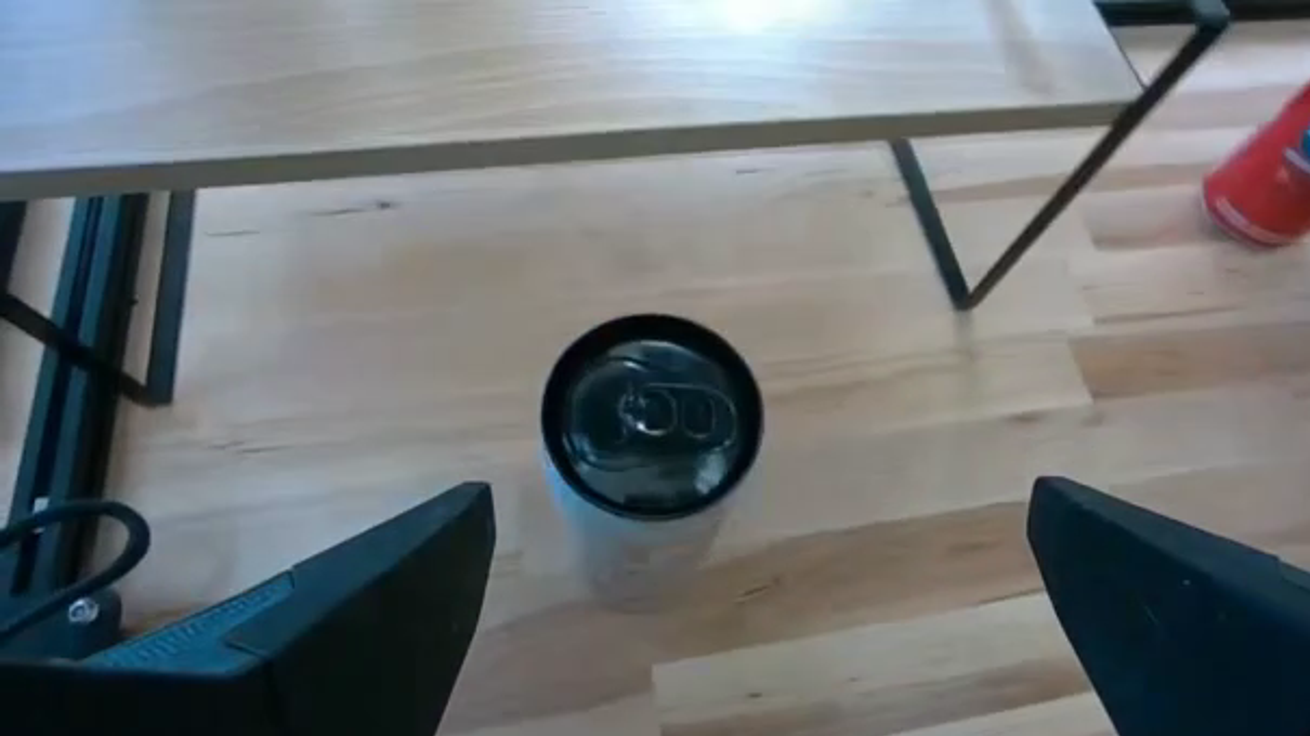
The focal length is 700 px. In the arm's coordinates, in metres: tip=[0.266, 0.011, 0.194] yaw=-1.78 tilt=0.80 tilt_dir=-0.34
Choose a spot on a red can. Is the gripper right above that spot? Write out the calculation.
Red can: at (1302, 172)
Going straight down, the gripper lands at: (658, 651)
Offset right in the image ≈ 0.336 m
Offset up in the image ≈ 0.240 m
Image right, in the arm's axes = (cos(yaw), sin(yaw)) = (cos(-1.78), sin(-1.78)) = (-0.208, -0.978)
Image up, in the arm's axes = (-sin(yaw), cos(yaw)) = (0.978, -0.208)
Move = offset right × image right + offset up × image up = 0.336 × (-0.208, -0.978) + 0.240 × (0.978, -0.208) = (0.165, -0.379) m
Target = tip + move = (0.266, 0.011) + (0.165, -0.379) = (0.431, -0.368) m
Distance to move = √(0.165² + (-0.379)²) = 0.413 m
Lined up (within 0.02 m)? 0.413 ≥ 0.02, so no
